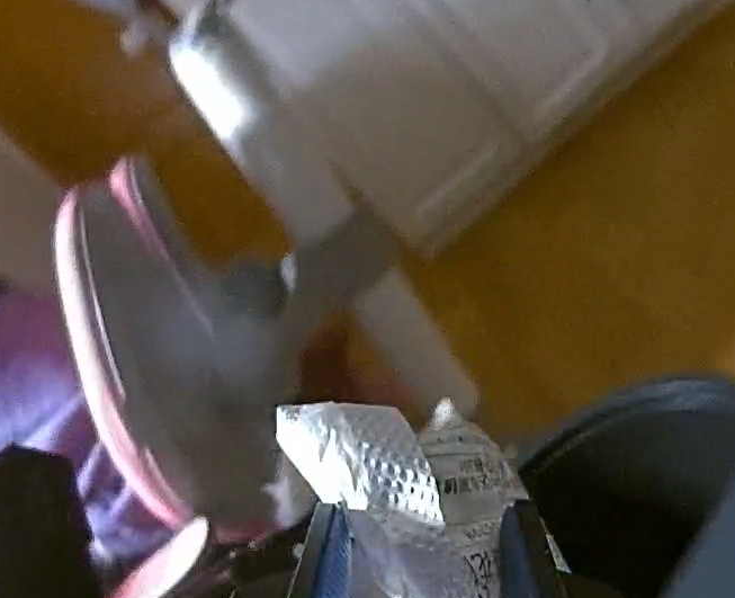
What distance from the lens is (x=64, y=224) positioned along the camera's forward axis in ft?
1.877

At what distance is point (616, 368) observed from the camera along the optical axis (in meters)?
1.125

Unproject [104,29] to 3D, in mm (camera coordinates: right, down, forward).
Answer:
(-1097, -1132, 2612)

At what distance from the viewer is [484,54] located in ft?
5.963

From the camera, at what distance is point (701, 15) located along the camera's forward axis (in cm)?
181.6

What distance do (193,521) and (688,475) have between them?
0.433 metres

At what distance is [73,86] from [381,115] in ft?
5.205

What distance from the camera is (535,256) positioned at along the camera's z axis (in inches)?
63.22

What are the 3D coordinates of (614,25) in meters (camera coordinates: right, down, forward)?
(0.691, -0.801, 1.814)

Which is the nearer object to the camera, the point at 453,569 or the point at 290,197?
the point at 453,569

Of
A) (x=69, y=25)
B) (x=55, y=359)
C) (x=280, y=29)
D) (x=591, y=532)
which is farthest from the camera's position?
(x=69, y=25)

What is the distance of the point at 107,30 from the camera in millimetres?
2610

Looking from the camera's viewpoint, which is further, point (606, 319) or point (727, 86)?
point (727, 86)

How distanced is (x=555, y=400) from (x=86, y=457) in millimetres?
814

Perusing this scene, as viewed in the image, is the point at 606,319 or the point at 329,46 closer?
the point at 606,319

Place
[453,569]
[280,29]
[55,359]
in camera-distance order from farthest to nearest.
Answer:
[280,29]
[55,359]
[453,569]

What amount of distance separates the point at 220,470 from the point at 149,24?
1488mm

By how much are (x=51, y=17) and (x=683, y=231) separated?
258.8 cm

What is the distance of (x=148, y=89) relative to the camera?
273.3 centimetres

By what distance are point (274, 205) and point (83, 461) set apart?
33.0 centimetres

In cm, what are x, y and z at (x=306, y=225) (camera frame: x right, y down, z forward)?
(-6.4, -7.7, 72.7)

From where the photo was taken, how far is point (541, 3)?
5.835ft

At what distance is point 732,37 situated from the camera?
1.655 metres
